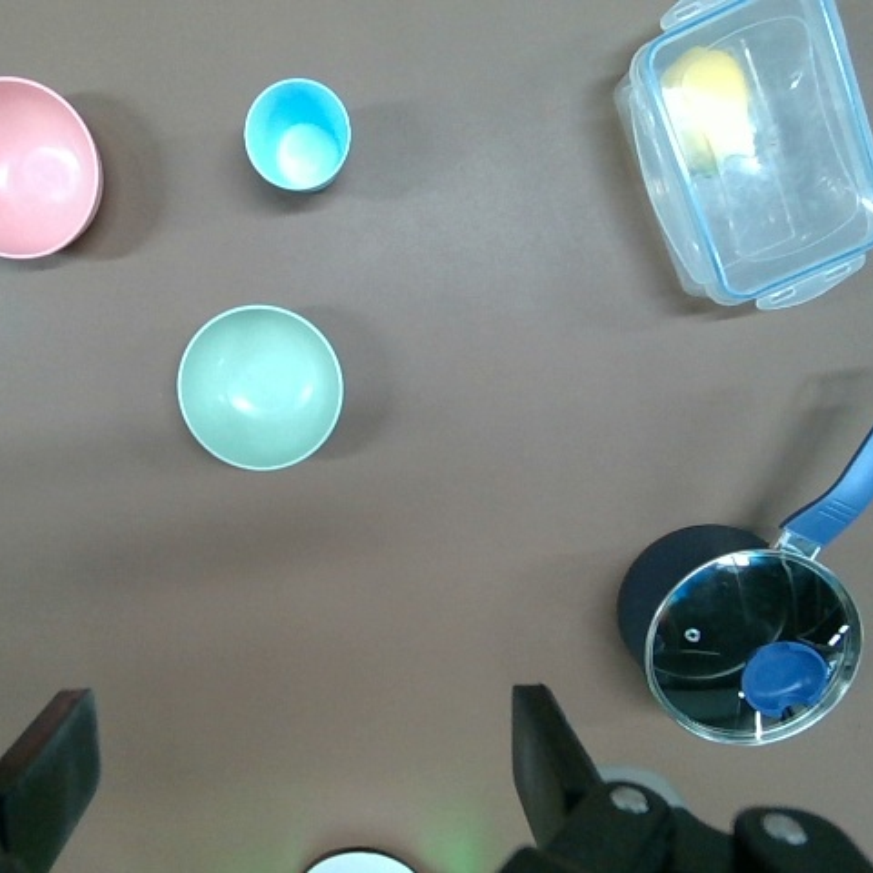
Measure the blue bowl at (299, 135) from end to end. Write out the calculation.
True size ≈ 8.5 cm
Edges: (297, 79), (297, 190)
Apparent size = 190 - 79 = 111 px
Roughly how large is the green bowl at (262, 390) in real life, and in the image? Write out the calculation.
True size ≈ 13.7 cm
Edges: (177, 388), (342, 388)
Apparent size = 342 - 177 = 165 px
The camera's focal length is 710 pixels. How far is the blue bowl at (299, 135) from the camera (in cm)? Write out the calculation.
Distance from the camera = focal length · true size / apparent size = 710 · 8.5 / 111 = 54.4 cm
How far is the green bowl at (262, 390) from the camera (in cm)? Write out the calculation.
Distance from the camera = focal length · true size / apparent size = 710 · 13.7 / 165 = 59.0 cm
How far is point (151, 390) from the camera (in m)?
0.625
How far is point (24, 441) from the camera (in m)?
0.638
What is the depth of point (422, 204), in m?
0.583
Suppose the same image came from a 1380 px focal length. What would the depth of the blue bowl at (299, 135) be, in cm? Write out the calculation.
Distance from the camera = focal length · true size / apparent size = 1380 · 8.5 / 111 = 105.7 cm
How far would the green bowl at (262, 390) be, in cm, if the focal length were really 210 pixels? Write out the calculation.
Distance from the camera = focal length · true size / apparent size = 210 · 13.7 / 165 = 17.4 cm
